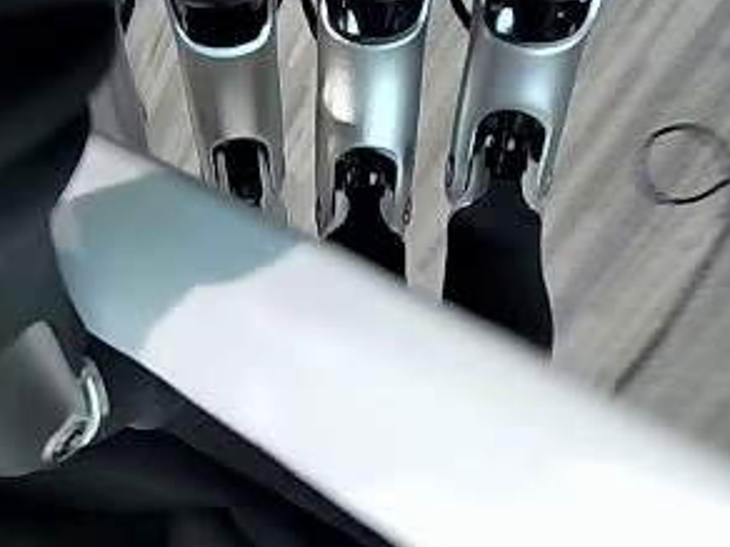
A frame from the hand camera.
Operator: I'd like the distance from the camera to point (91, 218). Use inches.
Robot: Approximately 4.1in.
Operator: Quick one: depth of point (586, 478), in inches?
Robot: Maybe 3.3in.
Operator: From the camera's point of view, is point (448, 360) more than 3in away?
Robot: yes
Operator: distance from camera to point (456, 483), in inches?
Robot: I'd estimate 3.4in.
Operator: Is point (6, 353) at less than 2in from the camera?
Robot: no
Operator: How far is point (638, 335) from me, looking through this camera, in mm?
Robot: Roughly 927mm.
